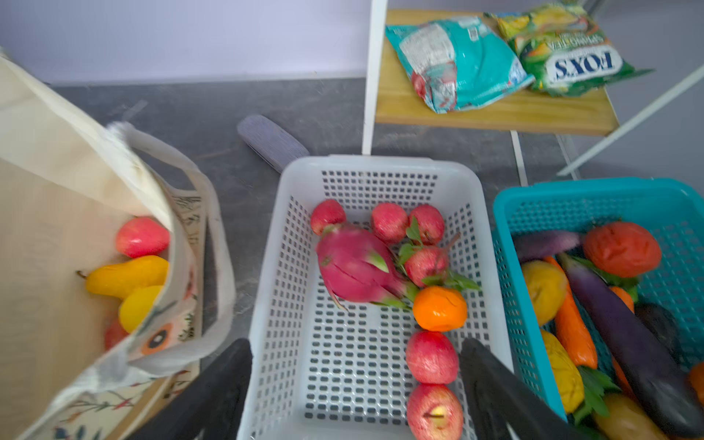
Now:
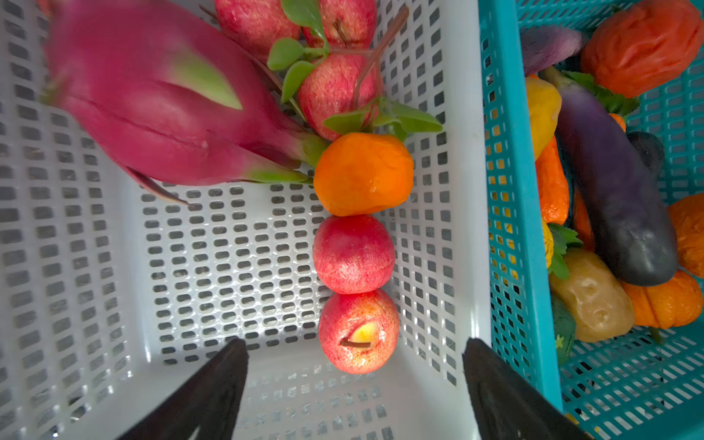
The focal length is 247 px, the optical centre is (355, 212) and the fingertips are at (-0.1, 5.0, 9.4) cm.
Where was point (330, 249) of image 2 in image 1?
[419, 348]
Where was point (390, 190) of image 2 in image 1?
[453, 317]
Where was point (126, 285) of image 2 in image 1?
[301, 353]
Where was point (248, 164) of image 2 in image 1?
[382, 294]
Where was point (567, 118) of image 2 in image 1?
[578, 287]
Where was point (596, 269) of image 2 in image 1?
[632, 412]
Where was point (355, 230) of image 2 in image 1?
[433, 339]
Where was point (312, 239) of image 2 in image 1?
[403, 345]
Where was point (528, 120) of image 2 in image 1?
[525, 290]
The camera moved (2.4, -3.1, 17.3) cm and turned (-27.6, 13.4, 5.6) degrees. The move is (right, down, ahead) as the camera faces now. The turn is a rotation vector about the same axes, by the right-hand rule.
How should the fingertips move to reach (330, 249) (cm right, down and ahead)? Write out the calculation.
Match in image 1: (419, 348)
Lens distortion: small, but non-square pixels can throw off triangulation
Estimated depth ~ 16.6 cm
Right of the camera = (x - centre x) * depth / focal length = (330 - 355) * 16.6 / 247 = -1.7 cm
Down from the camera = (y - centre y) * depth / focal length = (249 - 212) * 16.6 / 247 = 2.5 cm
From the fingertips = (right, down, depth) - fingertips = (-1.7, 2.5, 16.6) - (-0.1, 5.0, 9.4) = (-1.6, -2.5, 7.2) cm
Between the fingers? no
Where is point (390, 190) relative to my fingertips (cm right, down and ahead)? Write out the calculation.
Match in image 1: (453, 317)
Lens distortion: small
Without the rotation = (453, 317) rotated by (27.6, -13.4, -5.6) degrees = (389, 184)
Disparity in y = 184 - 190 = -6 px, too small to triangulate
Estimated depth ~ 14.2 cm
Right of the camera ~ 2.0 cm
Down from the camera ~ -1.1 cm
From the fingertips = (right, down, depth) - fingertips = (2.0, -1.1, 14.2) - (-0.1, 5.0, 9.4) = (2.1, -6.1, 4.8) cm
Between the fingers? no
